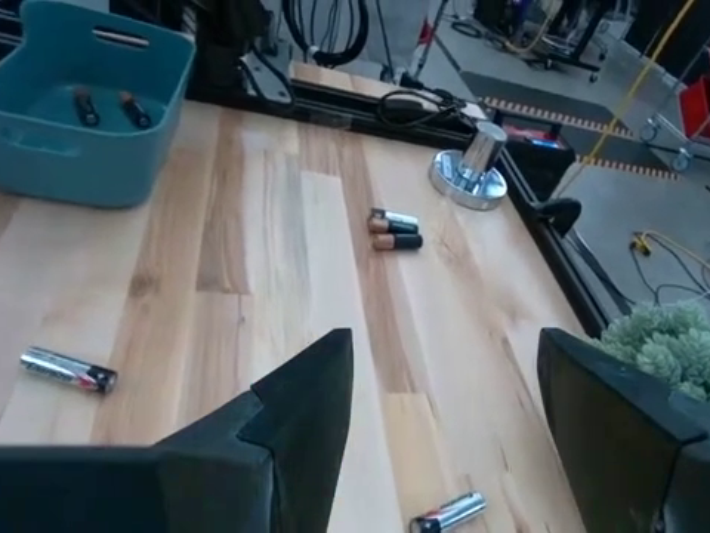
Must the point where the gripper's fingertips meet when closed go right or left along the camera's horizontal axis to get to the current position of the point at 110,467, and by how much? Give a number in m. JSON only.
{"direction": "left", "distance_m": 0.039}

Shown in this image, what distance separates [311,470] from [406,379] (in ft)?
0.951

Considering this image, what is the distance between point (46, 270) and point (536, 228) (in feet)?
1.569

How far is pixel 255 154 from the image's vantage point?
1.712ft

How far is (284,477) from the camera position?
67mm

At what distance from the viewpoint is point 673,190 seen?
3.131m

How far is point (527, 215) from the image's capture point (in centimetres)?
57.1

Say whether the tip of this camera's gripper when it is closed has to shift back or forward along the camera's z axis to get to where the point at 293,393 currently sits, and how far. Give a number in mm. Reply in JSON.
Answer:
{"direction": "back", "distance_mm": 33}

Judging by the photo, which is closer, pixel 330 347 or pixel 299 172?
pixel 330 347

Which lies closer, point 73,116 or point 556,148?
point 73,116

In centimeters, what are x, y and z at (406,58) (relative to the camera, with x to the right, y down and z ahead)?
(25.1, -100.7, 230.0)

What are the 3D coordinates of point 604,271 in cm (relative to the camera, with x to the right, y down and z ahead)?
(118.7, 2.5, 216.7)

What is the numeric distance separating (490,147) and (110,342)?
0.430m

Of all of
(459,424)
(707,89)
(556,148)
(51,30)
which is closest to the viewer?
(459,424)

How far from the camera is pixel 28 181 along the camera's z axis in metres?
0.378

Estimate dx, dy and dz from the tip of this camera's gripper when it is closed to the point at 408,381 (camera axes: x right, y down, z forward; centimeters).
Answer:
(2.1, 6.8, 25.1)

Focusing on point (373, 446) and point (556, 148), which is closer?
point (373, 446)

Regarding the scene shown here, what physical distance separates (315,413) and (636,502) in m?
0.050

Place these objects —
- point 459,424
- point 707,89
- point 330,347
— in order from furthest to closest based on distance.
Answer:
point 707,89 > point 459,424 > point 330,347

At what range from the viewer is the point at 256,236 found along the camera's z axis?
1.417ft

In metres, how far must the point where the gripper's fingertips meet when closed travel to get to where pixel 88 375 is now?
0.257

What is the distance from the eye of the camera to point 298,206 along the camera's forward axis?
0.478 metres

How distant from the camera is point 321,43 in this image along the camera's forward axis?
1.402 metres

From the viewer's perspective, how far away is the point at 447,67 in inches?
134.23

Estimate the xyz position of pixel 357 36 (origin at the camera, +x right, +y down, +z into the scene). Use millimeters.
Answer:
(9, -639, 1331)

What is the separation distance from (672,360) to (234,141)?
45.2 cm

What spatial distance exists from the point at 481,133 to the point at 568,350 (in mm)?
501
